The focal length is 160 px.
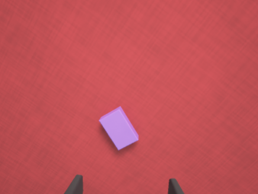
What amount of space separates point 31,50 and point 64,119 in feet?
0.251

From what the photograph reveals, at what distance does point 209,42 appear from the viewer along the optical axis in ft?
0.482

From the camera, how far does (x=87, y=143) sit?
17.1 cm

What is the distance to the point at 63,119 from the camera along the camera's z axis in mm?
166

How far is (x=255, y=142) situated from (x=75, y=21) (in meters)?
0.214

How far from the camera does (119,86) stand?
0.516 ft

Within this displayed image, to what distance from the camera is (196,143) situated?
16.6 cm

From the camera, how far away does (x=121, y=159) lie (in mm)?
173

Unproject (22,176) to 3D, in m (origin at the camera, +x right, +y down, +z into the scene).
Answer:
(-0.129, 0.097, 0.183)

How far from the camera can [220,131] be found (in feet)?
0.533

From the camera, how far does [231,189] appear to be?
175 mm

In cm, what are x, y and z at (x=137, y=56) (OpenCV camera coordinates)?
(0.8, -3.8, 15.1)

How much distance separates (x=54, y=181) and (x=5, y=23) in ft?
0.579
